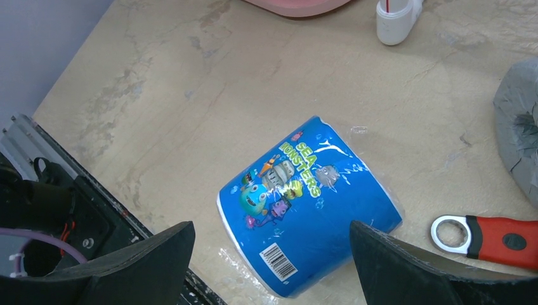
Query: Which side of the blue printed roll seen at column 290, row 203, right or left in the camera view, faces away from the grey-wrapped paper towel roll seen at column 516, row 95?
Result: left
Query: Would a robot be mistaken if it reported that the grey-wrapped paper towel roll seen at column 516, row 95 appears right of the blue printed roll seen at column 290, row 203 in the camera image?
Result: no
